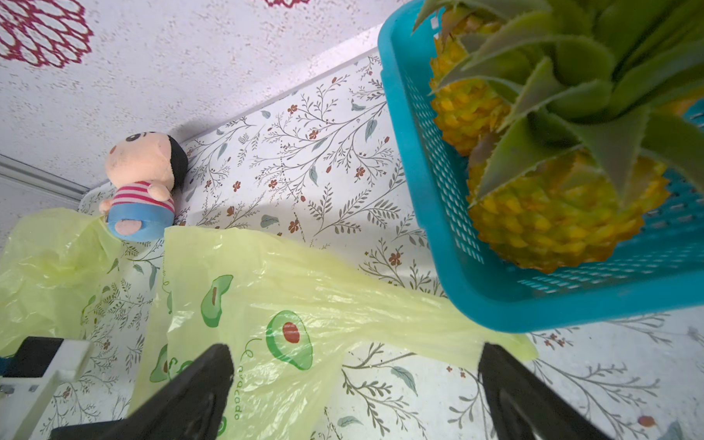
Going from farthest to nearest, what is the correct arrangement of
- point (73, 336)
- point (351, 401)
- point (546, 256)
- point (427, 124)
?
point (73, 336) > point (351, 401) > point (427, 124) > point (546, 256)

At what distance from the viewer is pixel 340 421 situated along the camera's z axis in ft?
0.809

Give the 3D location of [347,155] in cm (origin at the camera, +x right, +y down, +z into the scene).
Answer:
(-0.5, -8.1, 34.6)

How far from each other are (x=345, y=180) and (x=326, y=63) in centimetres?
23.2

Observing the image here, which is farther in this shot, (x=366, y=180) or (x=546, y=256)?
(x=366, y=180)

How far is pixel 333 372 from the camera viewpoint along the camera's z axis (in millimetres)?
262

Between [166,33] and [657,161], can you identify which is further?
[166,33]

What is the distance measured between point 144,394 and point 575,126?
1.426 ft

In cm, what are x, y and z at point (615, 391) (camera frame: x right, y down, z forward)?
(18.3, 11.1, 18.1)

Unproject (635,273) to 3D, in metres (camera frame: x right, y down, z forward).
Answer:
(0.145, 0.025, 0.131)

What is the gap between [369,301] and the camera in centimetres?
26.0

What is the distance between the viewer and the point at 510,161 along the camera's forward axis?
0.337 ft

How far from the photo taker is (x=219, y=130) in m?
0.492

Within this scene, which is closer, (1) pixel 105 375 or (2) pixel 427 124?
(2) pixel 427 124

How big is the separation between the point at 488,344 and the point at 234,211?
1.268 feet

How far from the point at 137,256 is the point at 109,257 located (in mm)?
41

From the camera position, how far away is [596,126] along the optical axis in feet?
0.271

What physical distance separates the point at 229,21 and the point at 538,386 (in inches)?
19.70

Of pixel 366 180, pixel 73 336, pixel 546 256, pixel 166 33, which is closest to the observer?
pixel 546 256

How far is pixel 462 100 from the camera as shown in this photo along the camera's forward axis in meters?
0.203

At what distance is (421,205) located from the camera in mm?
169

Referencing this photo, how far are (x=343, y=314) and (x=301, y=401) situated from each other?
86 mm

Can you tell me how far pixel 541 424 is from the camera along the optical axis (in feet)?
0.221
